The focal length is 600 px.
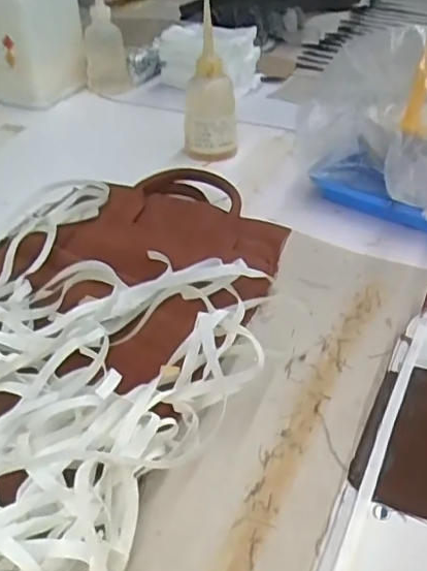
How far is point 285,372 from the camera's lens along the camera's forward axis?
0.455m

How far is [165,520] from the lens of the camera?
1.167 feet

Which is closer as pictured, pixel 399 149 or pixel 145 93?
pixel 399 149

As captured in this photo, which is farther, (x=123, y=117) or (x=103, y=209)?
(x=123, y=117)

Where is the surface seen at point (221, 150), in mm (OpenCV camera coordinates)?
(10, -166, 750)

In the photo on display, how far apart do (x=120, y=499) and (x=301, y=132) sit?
0.448 meters

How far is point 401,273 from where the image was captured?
56.3 centimetres

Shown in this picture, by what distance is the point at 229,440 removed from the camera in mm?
401

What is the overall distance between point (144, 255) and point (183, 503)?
266 mm

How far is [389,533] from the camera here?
0.343m

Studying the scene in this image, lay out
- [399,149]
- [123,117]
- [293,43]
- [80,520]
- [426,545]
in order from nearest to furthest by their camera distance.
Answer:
[80,520]
[426,545]
[399,149]
[123,117]
[293,43]

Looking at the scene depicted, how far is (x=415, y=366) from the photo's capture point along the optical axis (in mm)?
443

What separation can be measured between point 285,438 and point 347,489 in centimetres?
5.6

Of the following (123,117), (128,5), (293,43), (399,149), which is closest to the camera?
(399,149)

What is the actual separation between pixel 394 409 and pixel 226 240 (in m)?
0.239

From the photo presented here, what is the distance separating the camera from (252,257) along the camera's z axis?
57.1 centimetres

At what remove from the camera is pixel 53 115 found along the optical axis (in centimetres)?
91.4

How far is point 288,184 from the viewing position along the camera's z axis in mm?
696

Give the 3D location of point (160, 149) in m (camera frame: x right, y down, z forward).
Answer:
(-0.072, -0.185, 0.831)

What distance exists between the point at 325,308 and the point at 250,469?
0.603 feet

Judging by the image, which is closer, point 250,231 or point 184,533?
point 184,533

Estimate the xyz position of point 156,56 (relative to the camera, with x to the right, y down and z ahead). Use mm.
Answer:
(-95, -381, 1021)

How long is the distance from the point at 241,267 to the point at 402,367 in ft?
0.475
